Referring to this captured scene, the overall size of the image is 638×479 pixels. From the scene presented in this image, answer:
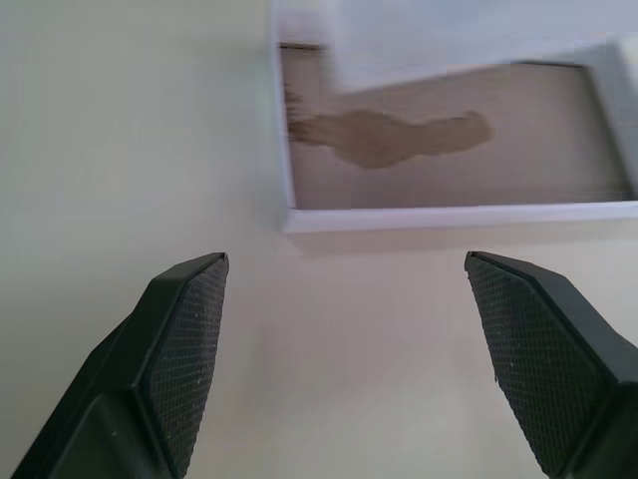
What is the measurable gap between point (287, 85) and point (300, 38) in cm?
2.9

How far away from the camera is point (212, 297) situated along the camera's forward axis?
0.09m

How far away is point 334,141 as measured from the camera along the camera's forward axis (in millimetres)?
181

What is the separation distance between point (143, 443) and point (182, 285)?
0.088ft

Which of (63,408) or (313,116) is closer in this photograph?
(63,408)

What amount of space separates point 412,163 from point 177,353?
0.15 meters

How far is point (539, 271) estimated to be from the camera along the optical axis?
0.254 ft

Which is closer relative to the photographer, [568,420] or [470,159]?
[568,420]

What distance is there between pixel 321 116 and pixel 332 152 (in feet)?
0.06

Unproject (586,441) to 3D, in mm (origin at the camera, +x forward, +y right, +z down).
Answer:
(60, 42, 31)

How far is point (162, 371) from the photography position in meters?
0.06

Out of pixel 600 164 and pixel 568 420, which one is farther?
pixel 600 164

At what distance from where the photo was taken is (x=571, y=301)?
68mm

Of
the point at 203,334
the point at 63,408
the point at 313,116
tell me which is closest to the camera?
the point at 63,408

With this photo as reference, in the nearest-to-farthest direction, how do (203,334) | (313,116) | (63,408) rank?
(63,408) → (203,334) → (313,116)

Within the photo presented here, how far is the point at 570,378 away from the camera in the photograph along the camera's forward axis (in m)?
0.06

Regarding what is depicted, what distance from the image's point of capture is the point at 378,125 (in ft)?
0.62

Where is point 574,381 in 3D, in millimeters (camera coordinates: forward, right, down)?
(62, 41, 23)

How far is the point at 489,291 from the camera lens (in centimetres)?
9.1

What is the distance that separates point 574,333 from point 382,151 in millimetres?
135

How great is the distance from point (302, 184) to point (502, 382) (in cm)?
11.1

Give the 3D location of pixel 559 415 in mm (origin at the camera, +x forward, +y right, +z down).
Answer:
(65, 41, 29)

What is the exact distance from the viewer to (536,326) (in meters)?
0.07
